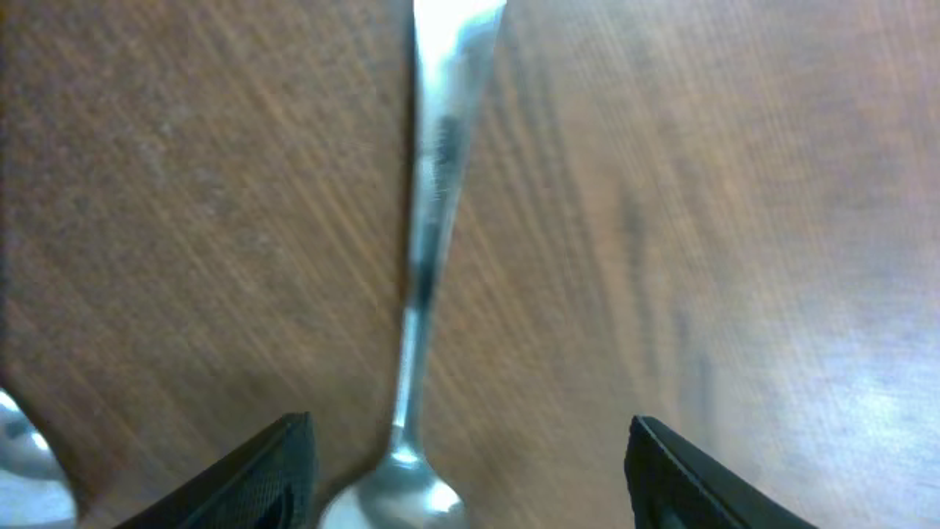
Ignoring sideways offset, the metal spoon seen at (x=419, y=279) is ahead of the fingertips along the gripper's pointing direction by 39 mm.
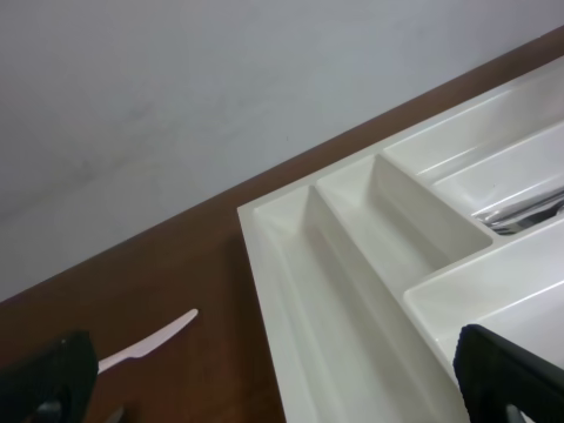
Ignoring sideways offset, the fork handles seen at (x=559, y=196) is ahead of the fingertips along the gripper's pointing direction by 234 mm.
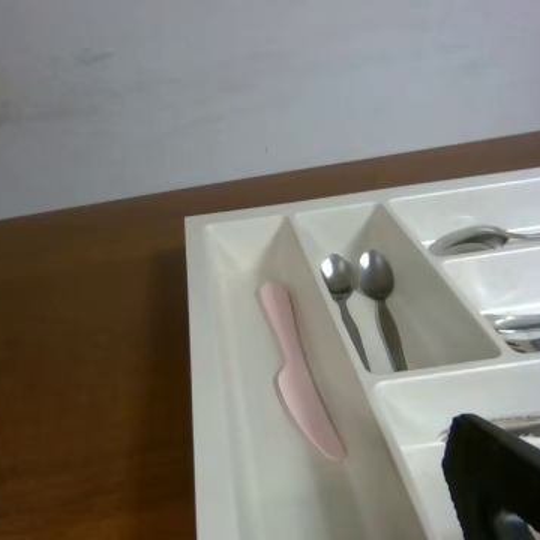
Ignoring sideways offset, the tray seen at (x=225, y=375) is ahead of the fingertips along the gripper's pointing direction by 168 mm.
